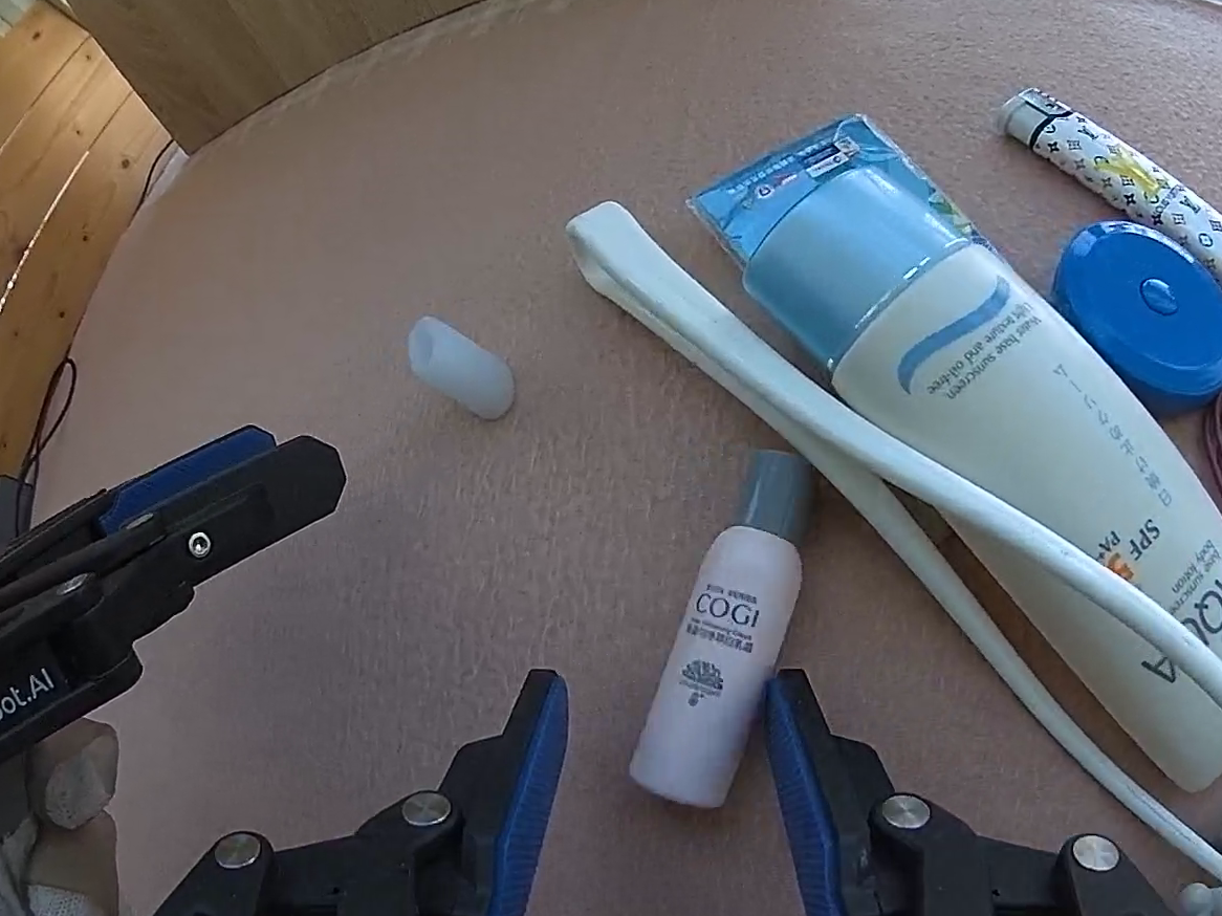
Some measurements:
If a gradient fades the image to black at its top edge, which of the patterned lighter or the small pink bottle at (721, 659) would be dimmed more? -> The patterned lighter
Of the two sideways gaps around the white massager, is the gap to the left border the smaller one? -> No
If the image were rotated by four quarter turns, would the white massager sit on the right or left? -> Right
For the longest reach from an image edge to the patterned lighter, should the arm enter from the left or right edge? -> Left
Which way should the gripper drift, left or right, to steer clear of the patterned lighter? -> Left
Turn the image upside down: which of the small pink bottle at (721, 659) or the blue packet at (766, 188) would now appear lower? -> The blue packet
